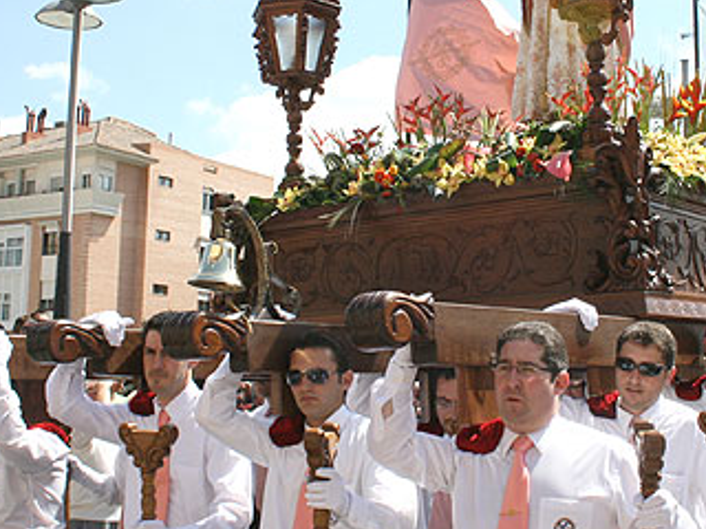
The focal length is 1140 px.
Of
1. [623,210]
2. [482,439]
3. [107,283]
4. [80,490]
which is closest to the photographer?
[482,439]

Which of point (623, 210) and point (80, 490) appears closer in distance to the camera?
point (623, 210)

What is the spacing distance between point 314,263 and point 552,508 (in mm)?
4039

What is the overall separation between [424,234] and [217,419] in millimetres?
2715

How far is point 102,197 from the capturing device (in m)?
45.4

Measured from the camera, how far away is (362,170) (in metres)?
7.27

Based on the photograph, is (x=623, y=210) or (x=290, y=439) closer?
(x=290, y=439)

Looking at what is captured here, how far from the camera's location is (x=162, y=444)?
4336 mm

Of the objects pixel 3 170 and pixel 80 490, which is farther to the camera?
pixel 3 170

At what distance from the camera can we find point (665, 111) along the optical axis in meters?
7.10

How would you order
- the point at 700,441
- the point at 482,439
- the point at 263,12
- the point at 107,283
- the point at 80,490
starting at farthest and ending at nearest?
the point at 107,283 → the point at 263,12 → the point at 80,490 → the point at 700,441 → the point at 482,439

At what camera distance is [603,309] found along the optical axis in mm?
5940

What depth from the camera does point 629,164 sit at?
19.4ft

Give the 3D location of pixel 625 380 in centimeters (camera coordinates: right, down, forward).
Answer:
(106, 45, 439)

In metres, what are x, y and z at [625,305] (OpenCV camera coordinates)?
(1.42, 0.21, 5.84)

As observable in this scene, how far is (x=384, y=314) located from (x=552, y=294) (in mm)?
2920

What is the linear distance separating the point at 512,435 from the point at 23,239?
46.3 m

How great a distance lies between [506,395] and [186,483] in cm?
189

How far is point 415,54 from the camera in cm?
975

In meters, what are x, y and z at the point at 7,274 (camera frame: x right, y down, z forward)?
(-14.17, 0.37, 48.26)

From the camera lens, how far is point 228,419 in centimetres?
454

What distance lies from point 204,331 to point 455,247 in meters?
3.04

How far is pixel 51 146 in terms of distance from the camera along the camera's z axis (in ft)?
160
